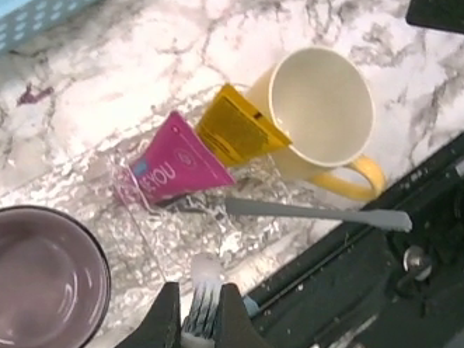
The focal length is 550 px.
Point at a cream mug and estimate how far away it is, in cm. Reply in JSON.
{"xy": [313, 93], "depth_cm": 40.3}
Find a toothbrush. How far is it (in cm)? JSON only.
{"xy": [203, 326], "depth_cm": 13.6}
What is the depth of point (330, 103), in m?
0.400
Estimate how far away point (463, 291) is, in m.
0.512
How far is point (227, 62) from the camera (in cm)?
45.3
